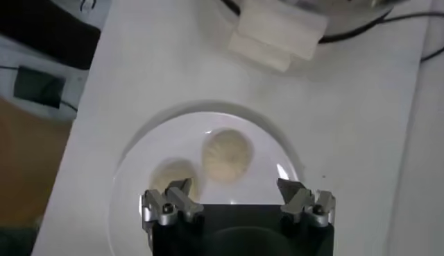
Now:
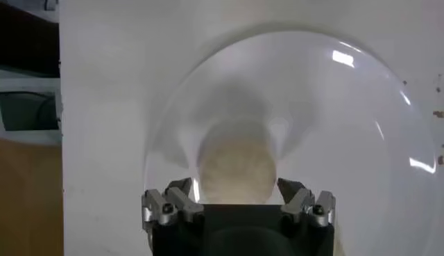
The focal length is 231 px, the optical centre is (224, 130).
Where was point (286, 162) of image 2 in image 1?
[209, 196]
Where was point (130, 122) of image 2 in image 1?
[115, 140]
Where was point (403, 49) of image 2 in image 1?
[308, 145]
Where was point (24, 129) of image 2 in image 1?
[27, 100]
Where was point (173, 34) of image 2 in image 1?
[162, 92]
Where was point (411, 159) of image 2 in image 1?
hidden
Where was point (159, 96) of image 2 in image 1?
[140, 129]
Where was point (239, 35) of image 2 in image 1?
[204, 105]
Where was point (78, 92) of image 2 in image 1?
[87, 110]
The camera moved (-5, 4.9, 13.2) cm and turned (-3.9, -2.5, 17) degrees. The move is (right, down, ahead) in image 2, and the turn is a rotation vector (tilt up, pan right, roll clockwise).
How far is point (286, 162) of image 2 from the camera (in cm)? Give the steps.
In image 1: (209, 196)
Lens distortion: small
With the camera's turn undone = (209, 196) rotated by (3.9, 2.5, -17) degrees = (236, 179)
Parallax in x = 236 - 286 = -50 px
Pixels from centre = 236 - 224 = 12 px
Depth = (focal length · move right - pixels from centre · move ahead) / parallax = (231 · (-5) - 12 · 13.2) / (-50) = (-1155 - 158.4) / (-50) = -1313.4 / (-50) = 26.3 cm
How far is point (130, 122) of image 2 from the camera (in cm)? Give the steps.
In image 1: (115, 140)
Lens distortion: small
With the camera's turn undone = (115, 140) rotated by (3.9, 2.5, -17) degrees = (133, 154)
Parallax in y = 154 - 122 = 32 px
Pixels from centre = 154 - 130 = 24 px
Depth = (focal length · move down - pixels from centre · move ahead) / parallax = (231 · 4.9 - 24 · 13.2) / 32 = (1131.9 - 316.8) / 32 = 815.1 / 32 = 25.5 cm
